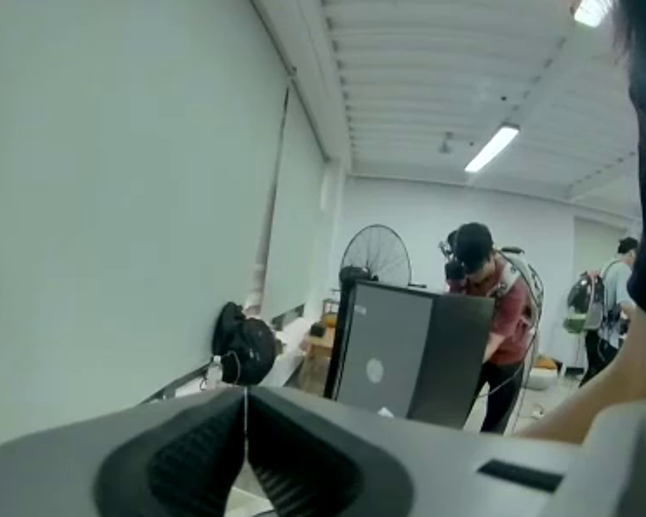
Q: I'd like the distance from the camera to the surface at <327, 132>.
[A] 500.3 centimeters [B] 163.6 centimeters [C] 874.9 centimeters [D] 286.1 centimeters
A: [D]
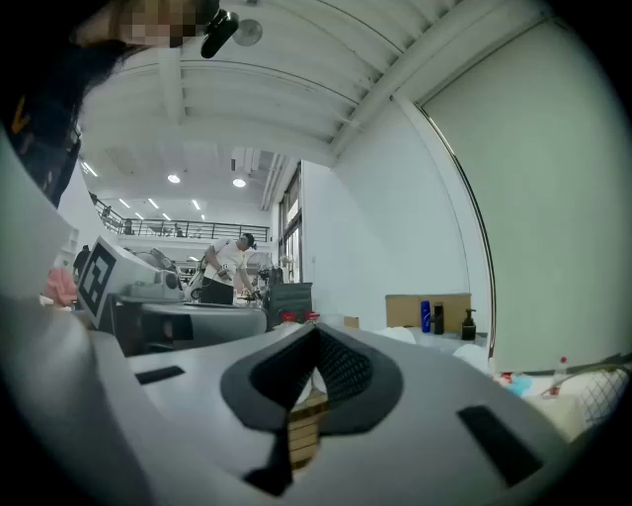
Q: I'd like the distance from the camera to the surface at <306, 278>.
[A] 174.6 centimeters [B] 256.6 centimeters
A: [B]
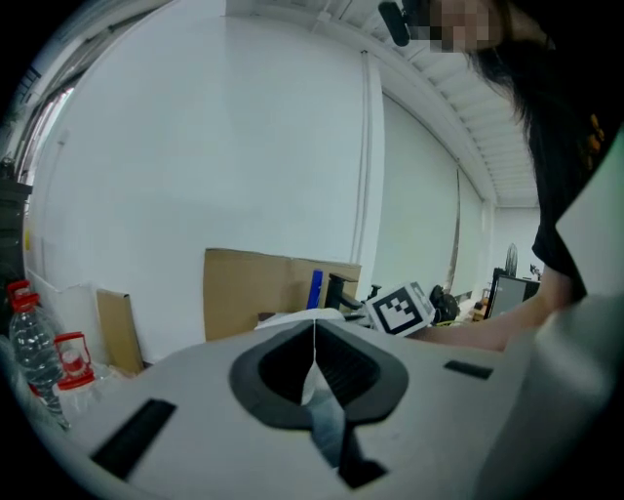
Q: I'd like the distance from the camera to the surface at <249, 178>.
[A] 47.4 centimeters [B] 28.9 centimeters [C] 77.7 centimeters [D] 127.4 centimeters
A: [A]
